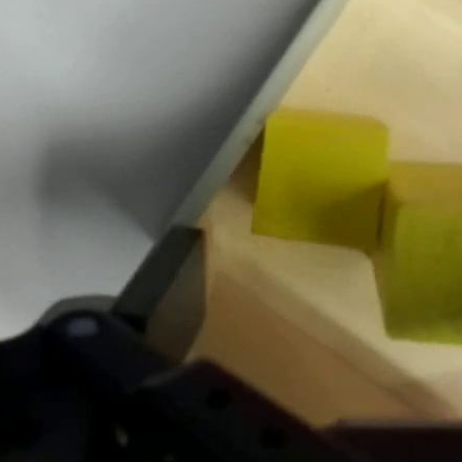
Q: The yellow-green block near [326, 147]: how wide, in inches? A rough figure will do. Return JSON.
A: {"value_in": 1}
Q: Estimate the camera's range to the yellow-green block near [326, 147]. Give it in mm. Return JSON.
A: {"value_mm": 170}
